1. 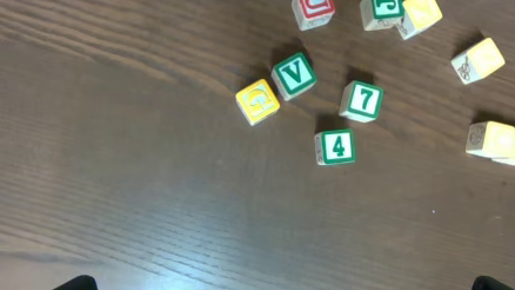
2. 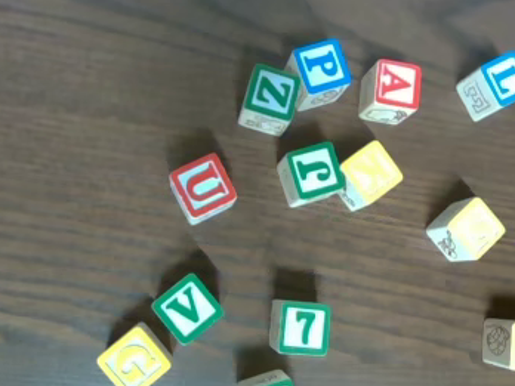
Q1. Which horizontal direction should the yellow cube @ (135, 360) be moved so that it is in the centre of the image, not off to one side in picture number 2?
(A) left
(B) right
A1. (B)

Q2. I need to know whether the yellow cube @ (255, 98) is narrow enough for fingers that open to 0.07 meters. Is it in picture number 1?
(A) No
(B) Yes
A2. (B)

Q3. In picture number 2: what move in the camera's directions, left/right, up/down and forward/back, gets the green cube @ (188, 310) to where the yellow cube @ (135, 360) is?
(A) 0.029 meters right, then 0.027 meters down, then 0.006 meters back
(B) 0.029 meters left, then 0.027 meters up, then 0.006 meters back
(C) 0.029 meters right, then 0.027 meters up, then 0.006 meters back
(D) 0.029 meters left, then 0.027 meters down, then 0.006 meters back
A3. (D)

